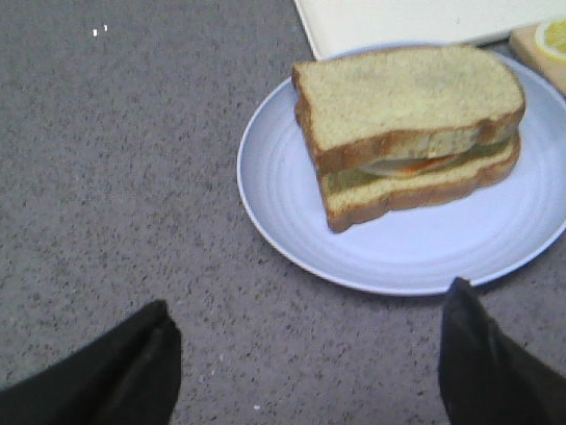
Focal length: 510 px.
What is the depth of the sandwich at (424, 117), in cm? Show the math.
Real size ≈ 14.1 cm
Opposite edges: (308, 150), (522, 90)
Size in pixels = √((522 - 308)² + (150 - 90)²) = 222 px
Distance from the camera = focal length × real size / size in pixels = 510 × 14.1 / 222 = 32.4 cm
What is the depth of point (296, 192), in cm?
35.4
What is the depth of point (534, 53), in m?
0.390
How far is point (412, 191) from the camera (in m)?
0.325
